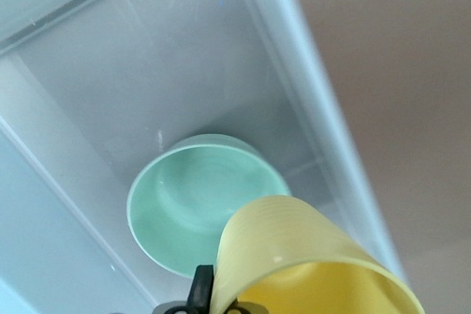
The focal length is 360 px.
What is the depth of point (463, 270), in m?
0.372
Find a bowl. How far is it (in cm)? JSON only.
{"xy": [190, 211], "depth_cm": 31.8}
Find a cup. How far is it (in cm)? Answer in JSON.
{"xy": [330, 294], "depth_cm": 18.8}
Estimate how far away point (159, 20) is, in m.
0.252
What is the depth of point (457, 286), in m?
0.382
